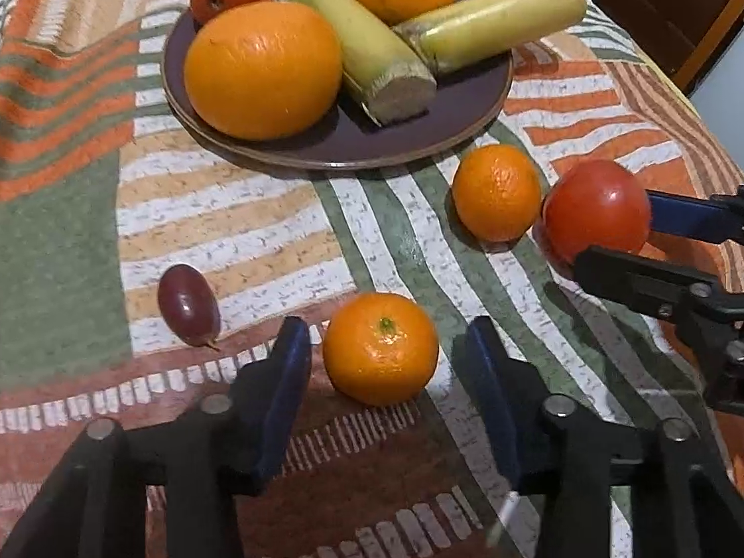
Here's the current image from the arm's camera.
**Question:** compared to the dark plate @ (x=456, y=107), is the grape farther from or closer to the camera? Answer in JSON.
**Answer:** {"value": "closer"}

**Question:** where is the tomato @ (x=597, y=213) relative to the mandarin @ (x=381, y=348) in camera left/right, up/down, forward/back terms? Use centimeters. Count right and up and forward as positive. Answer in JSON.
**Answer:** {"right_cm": 8.0, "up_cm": 3.8, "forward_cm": 3.2}

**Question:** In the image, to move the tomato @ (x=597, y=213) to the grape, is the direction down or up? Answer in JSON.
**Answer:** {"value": "down"}

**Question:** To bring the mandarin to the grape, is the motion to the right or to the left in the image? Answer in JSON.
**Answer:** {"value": "left"}

